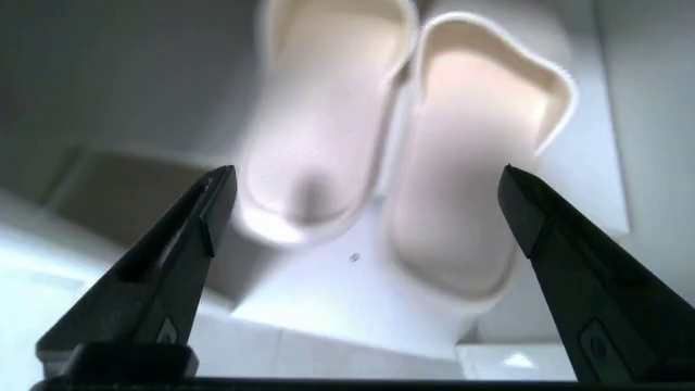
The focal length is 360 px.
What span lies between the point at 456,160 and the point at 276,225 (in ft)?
0.312

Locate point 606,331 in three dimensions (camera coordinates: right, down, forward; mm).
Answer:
(55, 29, 73)

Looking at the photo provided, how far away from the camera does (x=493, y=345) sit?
0.307 m

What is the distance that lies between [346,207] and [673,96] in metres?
0.165

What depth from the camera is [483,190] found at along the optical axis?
0.571ft

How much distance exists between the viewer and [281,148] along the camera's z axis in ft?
0.605

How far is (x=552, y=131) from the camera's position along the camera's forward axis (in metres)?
0.189

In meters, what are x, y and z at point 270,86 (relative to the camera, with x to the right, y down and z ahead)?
(-0.041, -0.061, 0.201)

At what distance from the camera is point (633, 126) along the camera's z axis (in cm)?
18.9

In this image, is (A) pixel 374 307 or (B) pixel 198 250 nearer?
(B) pixel 198 250

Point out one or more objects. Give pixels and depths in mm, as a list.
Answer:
- slippers (325, 120): 191 mm

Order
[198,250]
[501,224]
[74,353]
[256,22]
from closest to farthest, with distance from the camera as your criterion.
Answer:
[74,353]
[198,250]
[501,224]
[256,22]

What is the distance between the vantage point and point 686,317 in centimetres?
6.7

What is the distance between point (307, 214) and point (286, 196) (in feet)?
0.047

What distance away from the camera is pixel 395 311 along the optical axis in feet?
1.186

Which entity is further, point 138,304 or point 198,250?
point 198,250

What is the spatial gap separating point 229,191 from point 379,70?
124 mm

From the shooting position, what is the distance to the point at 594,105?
0.204 metres
